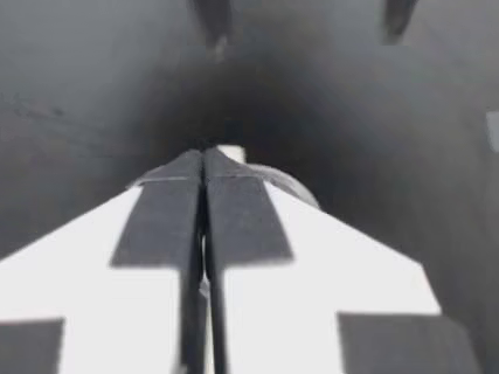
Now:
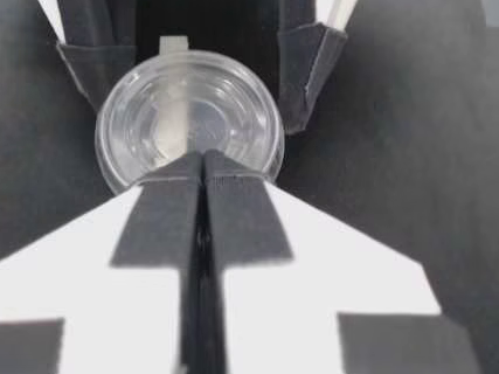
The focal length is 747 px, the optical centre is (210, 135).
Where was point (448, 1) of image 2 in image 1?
[461, 128]
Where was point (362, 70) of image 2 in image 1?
[388, 183]
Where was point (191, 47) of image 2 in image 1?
[245, 157]
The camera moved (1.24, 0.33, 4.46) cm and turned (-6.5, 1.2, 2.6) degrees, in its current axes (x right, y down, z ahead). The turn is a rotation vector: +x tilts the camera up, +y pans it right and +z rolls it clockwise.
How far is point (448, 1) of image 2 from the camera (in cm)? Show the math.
Same point in image 1: (461, 128)
Lens distortion: small
With the camera's turn undone = (461, 128) rotated by (6.5, -1.2, -2.6) degrees = (443, 32)
Parallax in y = 32 − 1 = 31 px
Pixels from centre = 32 − 135 = -103 px
Depth = (focal length × move down − pixels from centre × move ahead) ÷ parallax = (747 × 0.33 − (-103) × 4.46) ÷ 31 = (246.51 − (-459.38)) ÷ 31 = 705.89 ÷ 31 = 22.8 cm
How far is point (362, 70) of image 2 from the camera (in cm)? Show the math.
Same point in image 1: (388, 183)
Lens distortion: small
With the camera's turn undone = (388, 183) rotated by (6.5, -1.2, -2.6) degrees = (372, 90)
Parallax in y = 90 − 70 = 20 px
Pixels from centre = 90 − 135 = -45 px
Depth = (focal length × move down − pixels from centre × move ahead) ÷ parallax = (747 × 0.33 − (-45) × 4.46) ÷ 20 = (246.51 − (-200.7)) ÷ 20 = 447.21 ÷ 20 = 22.4 cm
